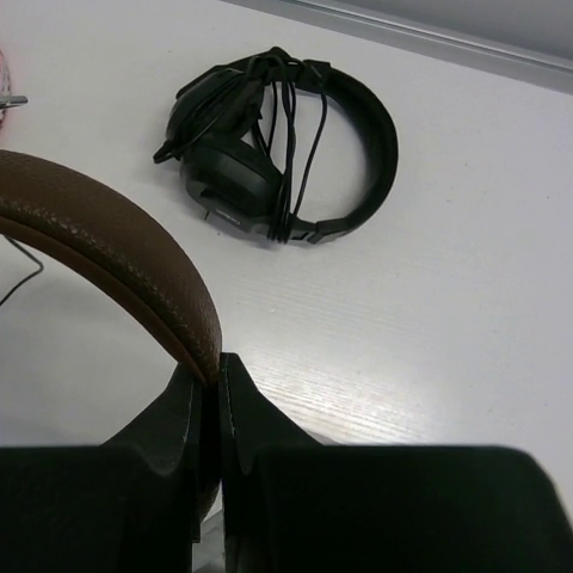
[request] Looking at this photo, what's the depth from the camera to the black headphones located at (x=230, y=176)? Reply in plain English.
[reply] The distance between the lens and the black headphones located at (x=230, y=176) is 13.6 in.
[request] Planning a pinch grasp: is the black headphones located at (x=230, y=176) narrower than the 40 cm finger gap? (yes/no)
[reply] Yes
